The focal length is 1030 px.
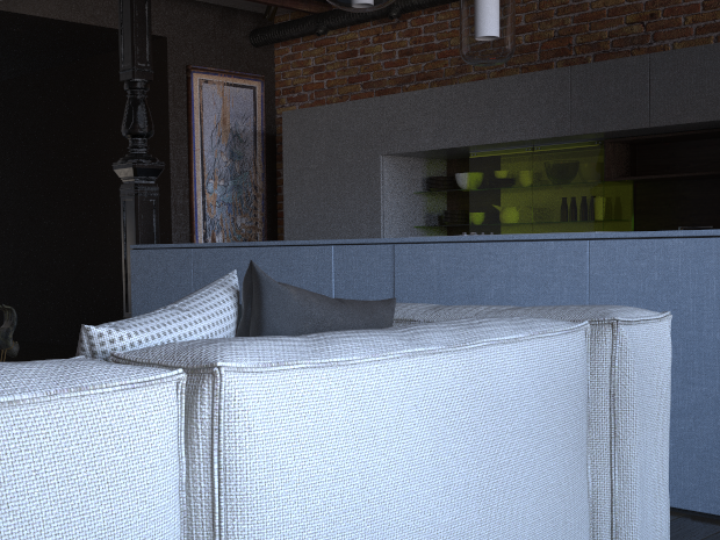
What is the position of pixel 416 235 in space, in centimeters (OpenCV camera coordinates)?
(38, -24, 719)

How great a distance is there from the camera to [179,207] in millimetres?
7844

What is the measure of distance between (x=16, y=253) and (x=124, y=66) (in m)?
4.65

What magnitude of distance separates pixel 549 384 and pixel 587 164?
4460 millimetres

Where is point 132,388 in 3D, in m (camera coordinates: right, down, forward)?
(-0.29, 0.15, 1.31)

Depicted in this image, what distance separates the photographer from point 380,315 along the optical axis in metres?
2.16

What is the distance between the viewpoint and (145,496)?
1296 millimetres

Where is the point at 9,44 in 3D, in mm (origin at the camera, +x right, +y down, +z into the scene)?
(-2696, -1738, 7847)

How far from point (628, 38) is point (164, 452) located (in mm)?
5739

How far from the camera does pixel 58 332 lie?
8930 millimetres

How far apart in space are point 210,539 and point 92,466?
0.26 metres

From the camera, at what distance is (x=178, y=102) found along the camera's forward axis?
25.7 feet

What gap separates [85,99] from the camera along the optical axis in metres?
8.53

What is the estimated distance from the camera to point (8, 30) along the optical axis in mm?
7363

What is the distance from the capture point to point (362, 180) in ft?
23.0

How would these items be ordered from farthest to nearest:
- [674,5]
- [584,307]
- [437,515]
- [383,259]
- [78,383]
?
[674,5] → [383,259] → [584,307] → [437,515] → [78,383]

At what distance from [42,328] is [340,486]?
8088 mm

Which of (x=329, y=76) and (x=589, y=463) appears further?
(x=329, y=76)

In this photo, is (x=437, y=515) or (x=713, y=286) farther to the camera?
(x=713, y=286)

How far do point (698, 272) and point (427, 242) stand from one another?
1001mm

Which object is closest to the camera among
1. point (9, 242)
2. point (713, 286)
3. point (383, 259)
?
point (713, 286)

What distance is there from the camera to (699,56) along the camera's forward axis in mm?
5472

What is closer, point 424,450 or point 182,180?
point 424,450
